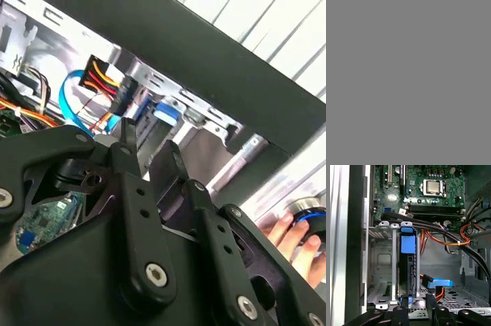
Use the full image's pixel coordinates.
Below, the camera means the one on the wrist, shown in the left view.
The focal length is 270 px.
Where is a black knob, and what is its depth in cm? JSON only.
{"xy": [314, 220], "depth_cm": 37.1}
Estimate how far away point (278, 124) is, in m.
0.165
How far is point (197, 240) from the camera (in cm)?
9.4
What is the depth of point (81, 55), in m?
0.323
